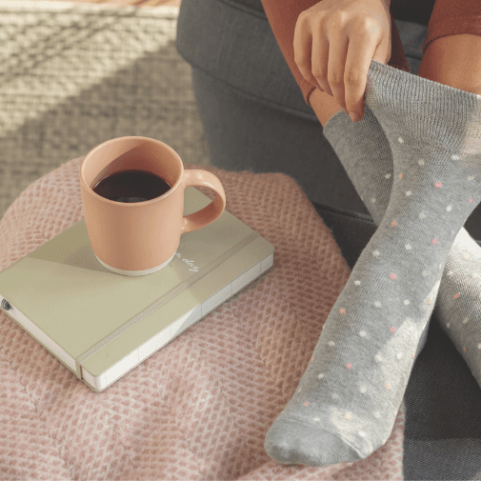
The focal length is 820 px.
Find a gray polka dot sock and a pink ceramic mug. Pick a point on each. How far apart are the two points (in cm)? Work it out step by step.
Gray polka dot sock: at (403, 257), depth ≈ 66.9 cm
Pink ceramic mug: at (145, 219), depth ≈ 61.9 cm
Offset across the image ≈ 20.6 cm
Depth offset = 66.9 − 61.9 = 5.0 cm
Total distance = √(offset across the image² + depth offset²) = √(20.6² + 5.0²) = 21.2 cm
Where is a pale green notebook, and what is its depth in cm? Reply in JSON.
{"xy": [125, 304], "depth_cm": 65.9}
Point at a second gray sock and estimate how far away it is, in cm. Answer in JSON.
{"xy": [463, 264], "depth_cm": 72.1}
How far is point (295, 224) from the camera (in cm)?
76.6
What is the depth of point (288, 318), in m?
0.71
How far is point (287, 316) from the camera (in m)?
0.71
